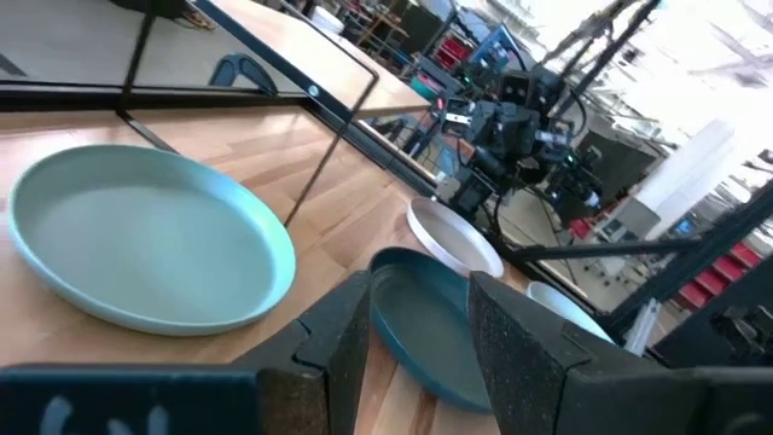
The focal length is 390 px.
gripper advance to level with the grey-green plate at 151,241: 16.8 cm
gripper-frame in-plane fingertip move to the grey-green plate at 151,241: Left 18.7 cm, then down 5.7 cm
